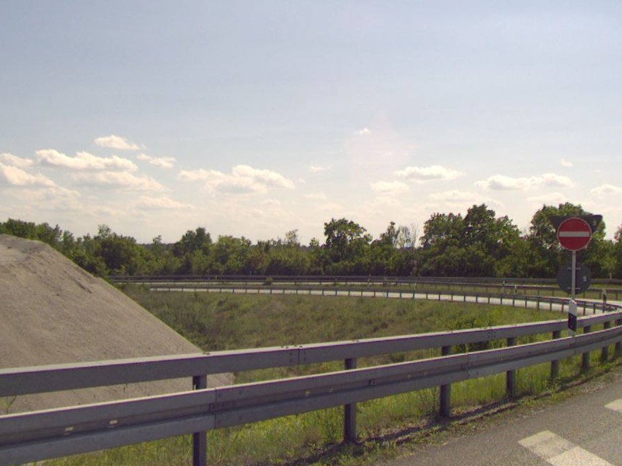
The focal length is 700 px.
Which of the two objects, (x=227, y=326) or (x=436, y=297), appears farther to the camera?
(x=227, y=326)

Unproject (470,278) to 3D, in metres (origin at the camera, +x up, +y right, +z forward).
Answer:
(-4.71, 16.90, 76.02)

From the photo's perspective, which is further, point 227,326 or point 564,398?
point 227,326

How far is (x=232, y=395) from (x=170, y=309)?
99.3 feet

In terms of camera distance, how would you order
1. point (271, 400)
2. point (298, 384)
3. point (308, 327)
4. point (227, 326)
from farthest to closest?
point (227, 326) > point (308, 327) > point (271, 400) > point (298, 384)

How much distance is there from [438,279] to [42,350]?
173 ft

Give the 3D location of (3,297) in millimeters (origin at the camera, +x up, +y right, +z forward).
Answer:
(-3167, -15852, 34748)

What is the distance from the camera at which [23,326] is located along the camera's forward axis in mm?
33568

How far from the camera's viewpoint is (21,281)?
123ft

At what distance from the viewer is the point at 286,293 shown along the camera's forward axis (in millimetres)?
72921

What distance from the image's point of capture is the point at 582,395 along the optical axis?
10022 millimetres

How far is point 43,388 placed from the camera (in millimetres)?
30600

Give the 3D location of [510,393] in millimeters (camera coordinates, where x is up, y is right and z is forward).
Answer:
(-2148, 2728, 9786)

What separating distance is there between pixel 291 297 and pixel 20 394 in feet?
137

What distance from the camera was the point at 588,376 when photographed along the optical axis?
12.1 metres

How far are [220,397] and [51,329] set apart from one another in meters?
9.95

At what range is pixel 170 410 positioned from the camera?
116 ft

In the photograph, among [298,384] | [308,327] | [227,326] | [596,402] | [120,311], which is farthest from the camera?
[227,326]

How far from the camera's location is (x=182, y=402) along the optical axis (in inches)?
1436

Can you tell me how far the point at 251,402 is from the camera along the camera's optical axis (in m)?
35.5

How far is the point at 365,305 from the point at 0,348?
34.2 meters

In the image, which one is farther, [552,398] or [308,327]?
[308,327]

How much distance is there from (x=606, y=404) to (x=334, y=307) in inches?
2186
